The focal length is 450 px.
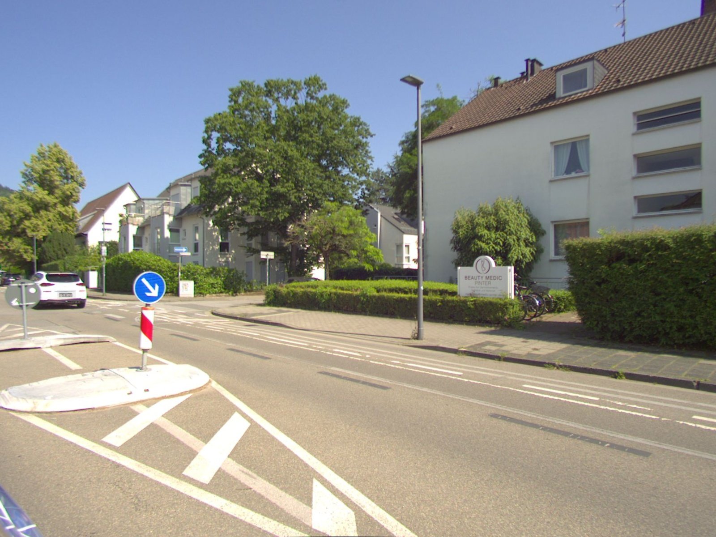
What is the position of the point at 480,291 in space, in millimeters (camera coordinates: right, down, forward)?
(3432, 637, 12626)

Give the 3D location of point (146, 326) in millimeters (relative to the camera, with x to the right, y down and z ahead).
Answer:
(-5626, 1496, 11699)

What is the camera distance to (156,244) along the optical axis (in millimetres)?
38313

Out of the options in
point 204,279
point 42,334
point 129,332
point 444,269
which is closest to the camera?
point 42,334

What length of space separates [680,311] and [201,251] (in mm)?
32194

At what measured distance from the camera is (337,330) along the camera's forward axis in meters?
11.9

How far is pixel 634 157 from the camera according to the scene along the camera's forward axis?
15.1 meters

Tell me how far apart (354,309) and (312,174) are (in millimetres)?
13791

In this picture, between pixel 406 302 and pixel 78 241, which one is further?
pixel 78 241

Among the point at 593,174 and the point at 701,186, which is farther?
the point at 593,174

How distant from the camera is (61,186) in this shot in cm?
6242

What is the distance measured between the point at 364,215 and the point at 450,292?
8.54 metres

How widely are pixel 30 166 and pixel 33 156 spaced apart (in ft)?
5.47

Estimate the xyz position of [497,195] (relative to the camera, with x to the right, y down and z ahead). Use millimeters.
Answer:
(5727, -2922, 18497)

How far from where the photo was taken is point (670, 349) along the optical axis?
8.30 m

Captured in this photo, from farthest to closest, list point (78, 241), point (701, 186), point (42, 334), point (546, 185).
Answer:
point (78, 241), point (546, 185), point (701, 186), point (42, 334)

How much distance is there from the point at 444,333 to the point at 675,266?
470 centimetres

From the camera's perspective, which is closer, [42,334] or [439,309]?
[42,334]

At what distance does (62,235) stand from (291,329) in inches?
2355

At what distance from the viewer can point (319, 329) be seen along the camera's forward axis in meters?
11.9

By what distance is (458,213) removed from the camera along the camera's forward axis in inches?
782

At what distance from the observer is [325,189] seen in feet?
101

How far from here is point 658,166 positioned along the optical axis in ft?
57.9
